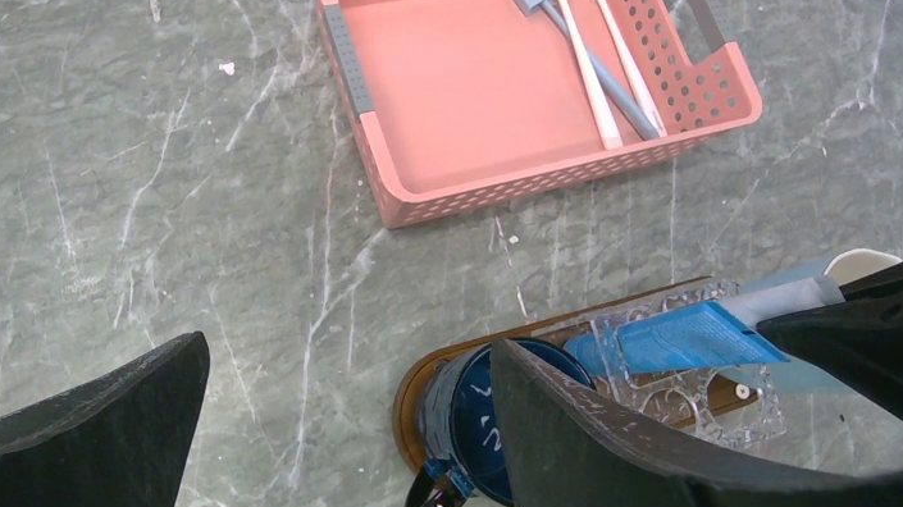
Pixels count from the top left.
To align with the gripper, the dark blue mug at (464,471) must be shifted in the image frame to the left.
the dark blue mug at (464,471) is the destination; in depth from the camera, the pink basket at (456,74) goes closer
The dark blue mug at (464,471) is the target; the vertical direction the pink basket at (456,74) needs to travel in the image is down.
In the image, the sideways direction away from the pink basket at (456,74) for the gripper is left.
